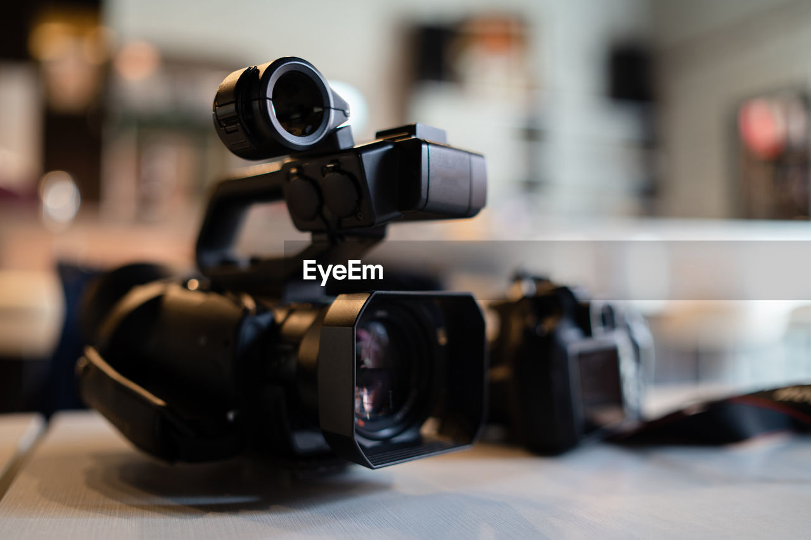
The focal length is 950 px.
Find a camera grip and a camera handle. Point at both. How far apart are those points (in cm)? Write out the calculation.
Camera grip: pixel (151, 416), depth ~ 47.1 cm
Camera handle: pixel (271, 268), depth ~ 49.3 cm
Difference in the image plane ~ 9.4 cm
Depth difference = 49.3 - 47.1 = 2.2 cm
Straight-line distance = sqrt(difference in the image plane**2 + depth difference**2) = sqrt(9.4**2 + 2.2**2) = 9.7 cm
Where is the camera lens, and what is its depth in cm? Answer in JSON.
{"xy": [386, 373], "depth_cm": 47.0}
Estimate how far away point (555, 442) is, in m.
0.544
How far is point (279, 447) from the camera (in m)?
0.471
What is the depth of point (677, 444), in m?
0.584
